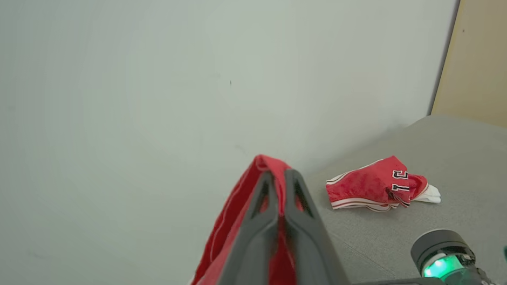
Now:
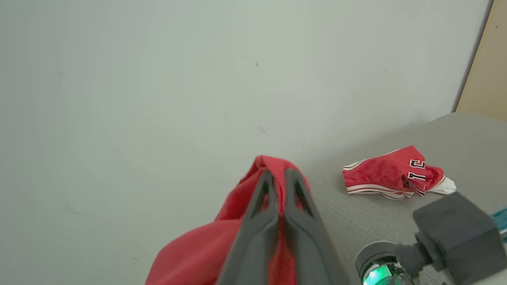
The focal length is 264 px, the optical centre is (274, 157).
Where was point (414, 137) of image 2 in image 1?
[394, 146]
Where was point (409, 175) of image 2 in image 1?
[393, 187]
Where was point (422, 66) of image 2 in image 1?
[396, 72]
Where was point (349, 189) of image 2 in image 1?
[333, 204]
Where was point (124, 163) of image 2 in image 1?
[91, 196]
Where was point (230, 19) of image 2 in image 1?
[199, 37]
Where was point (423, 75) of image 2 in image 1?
[398, 81]
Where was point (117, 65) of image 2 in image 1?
[77, 92]
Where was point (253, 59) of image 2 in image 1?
[226, 76]
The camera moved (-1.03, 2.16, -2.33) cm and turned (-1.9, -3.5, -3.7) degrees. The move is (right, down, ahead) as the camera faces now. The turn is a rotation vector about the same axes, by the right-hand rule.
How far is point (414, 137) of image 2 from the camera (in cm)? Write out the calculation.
Match in image 1: (394, 146)
Lens distortion: small
Without the rotation = (394, 146) rotated by (1.9, 3.5, 3.7) degrees = (415, 145)
Disparity in y = 145 − 137 = 8 px, too small to triangulate
Estimated depth ≈ 86.0 cm
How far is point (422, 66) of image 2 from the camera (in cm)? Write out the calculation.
Match in image 1: (396, 72)
Lens distortion: small
Without the rotation = (396, 72) rotated by (1.9, 3.5, 3.7) degrees = (423, 68)
Disparity in y = 68 − 66 = 2 px, too small to triangulate
Estimated depth ≈ 112.9 cm
